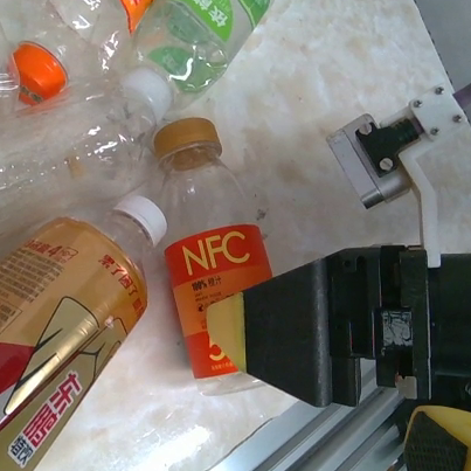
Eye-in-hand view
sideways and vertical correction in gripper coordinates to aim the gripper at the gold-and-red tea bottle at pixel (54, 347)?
left by 1.9 inches, down by 1.4 inches
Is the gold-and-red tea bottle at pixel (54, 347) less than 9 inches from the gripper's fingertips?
yep
